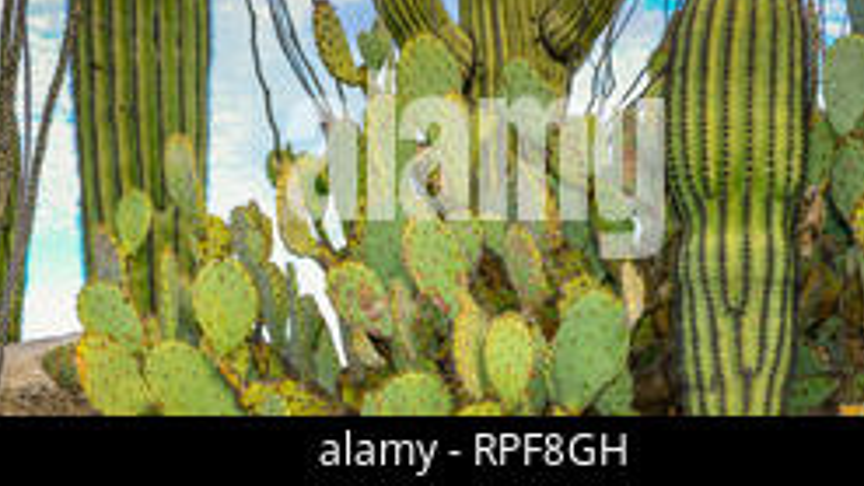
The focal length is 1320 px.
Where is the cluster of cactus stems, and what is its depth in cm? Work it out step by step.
Position in the image: (383, 330)
Opposite edges: (82, 316), (627, 351)
Size in the image = √((627 - 82)² + (351 - 316)²) = 546 px
Actual size ≈ 159.5 cm
Depth = focal length × actual size / size in the image = 1320 × 159.5 / 546 = 385.6 cm
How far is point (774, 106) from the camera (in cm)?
349.1
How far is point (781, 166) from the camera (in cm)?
348.8
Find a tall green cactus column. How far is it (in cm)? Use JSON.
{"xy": [736, 180], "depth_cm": 347.6}
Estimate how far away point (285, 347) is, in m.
4.476
